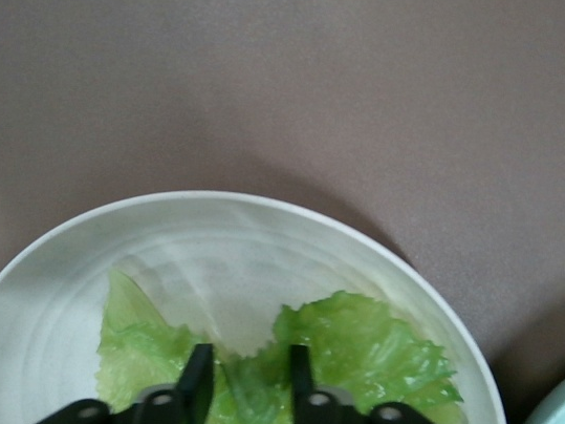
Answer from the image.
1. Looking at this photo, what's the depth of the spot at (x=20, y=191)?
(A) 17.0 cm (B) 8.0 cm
A
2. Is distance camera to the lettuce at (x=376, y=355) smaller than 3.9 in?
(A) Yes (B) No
B
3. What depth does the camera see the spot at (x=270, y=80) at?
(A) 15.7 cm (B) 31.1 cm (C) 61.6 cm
A
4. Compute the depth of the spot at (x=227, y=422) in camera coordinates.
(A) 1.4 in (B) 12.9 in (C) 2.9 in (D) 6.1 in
D
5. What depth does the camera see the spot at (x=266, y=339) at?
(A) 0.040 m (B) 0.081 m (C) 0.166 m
C
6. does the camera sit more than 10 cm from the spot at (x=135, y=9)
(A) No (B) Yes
B
